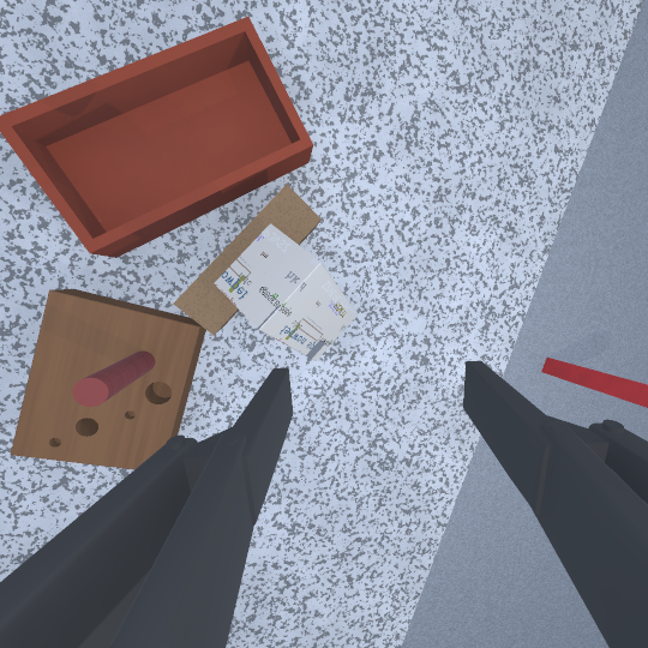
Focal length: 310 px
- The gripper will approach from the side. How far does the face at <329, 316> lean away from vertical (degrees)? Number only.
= 40
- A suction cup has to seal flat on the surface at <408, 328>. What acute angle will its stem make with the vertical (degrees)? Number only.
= 0
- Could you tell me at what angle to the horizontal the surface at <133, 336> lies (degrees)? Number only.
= 0
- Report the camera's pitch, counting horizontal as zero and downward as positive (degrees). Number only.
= 79
